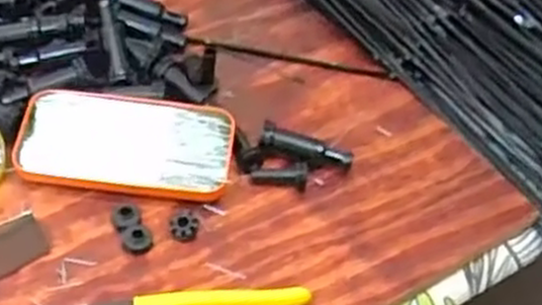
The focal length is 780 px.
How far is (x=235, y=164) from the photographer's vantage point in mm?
548

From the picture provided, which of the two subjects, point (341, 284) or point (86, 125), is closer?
point (341, 284)

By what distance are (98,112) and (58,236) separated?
103 millimetres

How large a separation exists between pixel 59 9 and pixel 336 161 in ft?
0.84

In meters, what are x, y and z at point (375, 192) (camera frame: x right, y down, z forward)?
(0.071, 0.029, 0.553)

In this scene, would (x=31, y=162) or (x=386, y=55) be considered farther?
(x=386, y=55)

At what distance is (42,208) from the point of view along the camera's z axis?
0.51 metres

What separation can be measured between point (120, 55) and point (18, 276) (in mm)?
189

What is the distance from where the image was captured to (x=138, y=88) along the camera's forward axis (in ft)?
1.87

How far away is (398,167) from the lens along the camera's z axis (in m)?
0.57

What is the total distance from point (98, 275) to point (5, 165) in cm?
10.8

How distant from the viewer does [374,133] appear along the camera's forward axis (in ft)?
1.94

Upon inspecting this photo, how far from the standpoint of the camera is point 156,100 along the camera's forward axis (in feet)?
1.85

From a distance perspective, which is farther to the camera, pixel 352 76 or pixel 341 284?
pixel 352 76

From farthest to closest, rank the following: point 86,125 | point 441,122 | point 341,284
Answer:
point 441,122
point 86,125
point 341,284

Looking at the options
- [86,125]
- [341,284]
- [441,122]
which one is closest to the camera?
[341,284]

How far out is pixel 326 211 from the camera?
53.6 cm

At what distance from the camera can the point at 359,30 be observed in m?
0.65

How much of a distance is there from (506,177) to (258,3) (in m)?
0.25

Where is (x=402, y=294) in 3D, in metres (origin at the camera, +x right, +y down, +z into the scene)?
(0.083, 0.092, 0.508)

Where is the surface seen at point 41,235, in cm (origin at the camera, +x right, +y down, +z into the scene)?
(-14.8, 5.3, 48.9)

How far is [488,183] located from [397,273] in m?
0.11

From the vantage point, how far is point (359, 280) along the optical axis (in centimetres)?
50.1
